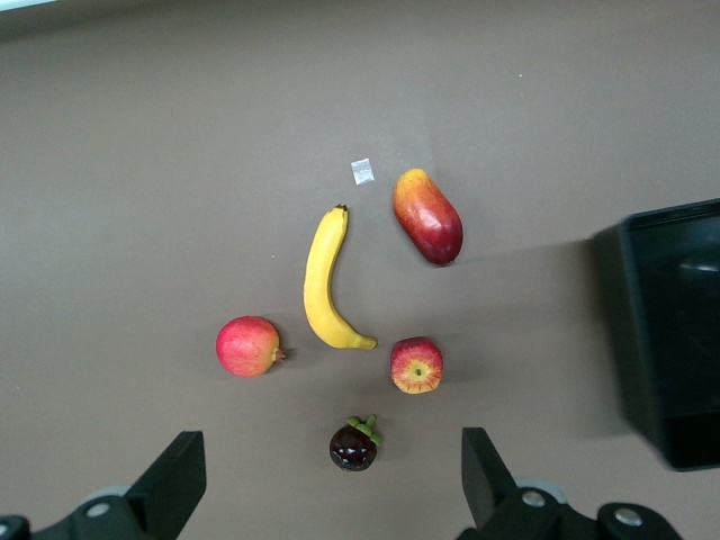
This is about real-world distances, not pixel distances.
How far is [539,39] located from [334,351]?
1.542ft

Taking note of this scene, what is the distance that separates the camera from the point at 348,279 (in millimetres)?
577

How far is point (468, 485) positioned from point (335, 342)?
1.402 feet

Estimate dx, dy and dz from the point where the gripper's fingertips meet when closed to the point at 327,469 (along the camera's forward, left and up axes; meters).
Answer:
(0.441, 0.039, -0.209)

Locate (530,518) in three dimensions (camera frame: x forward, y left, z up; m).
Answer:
(0.098, -0.038, -0.055)

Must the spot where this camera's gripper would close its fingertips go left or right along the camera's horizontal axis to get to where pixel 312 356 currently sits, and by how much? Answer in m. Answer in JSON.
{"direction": "left", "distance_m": 0.059}

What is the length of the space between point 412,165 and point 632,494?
527 mm

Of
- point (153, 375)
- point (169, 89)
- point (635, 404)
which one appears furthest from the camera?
point (153, 375)

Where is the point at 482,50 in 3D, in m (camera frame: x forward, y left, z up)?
(0.535, -0.146, 0.278)

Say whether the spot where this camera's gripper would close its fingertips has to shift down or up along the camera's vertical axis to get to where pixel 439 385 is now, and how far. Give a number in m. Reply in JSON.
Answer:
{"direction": "down", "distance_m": 0.085}

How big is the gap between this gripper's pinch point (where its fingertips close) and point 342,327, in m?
0.398

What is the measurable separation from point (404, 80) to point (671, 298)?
0.434m

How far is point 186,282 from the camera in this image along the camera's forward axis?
593mm

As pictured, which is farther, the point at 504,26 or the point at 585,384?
the point at 585,384

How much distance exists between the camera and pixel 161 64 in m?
0.564

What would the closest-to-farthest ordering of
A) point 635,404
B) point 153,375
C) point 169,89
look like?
point 635,404 → point 169,89 → point 153,375

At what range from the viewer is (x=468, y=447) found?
14.3 cm

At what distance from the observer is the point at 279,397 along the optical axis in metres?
0.600

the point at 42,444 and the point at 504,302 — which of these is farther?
the point at 42,444

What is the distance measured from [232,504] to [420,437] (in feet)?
0.947

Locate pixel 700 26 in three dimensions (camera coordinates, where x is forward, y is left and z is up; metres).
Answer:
(0.515, -0.399, 0.295)

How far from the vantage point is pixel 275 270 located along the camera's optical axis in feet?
1.912

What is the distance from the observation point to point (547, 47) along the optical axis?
1.737ft

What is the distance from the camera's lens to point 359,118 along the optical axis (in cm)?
55.4

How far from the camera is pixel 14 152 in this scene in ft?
1.935

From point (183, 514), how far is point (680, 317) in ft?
2.025

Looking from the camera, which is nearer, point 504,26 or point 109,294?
point 504,26
